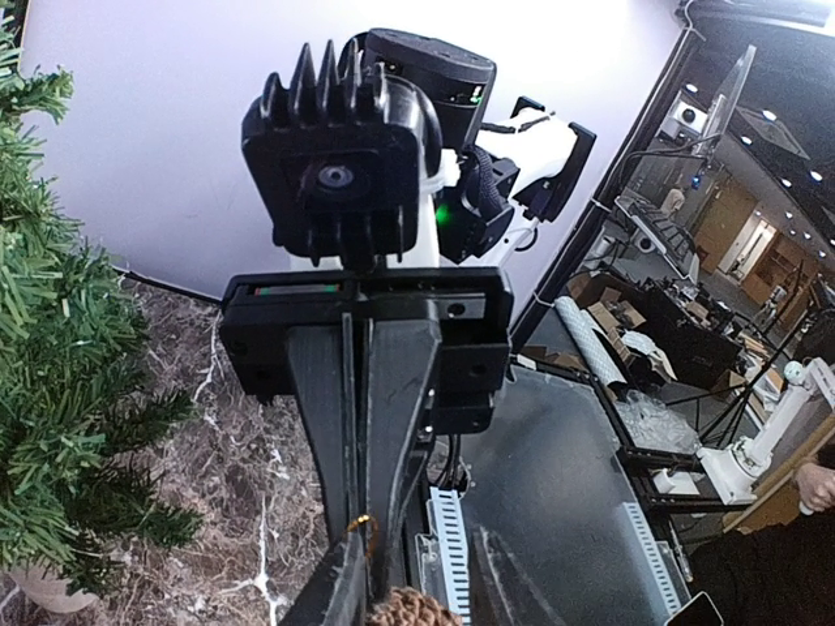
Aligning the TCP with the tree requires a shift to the left.
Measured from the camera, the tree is 0.187 m away.
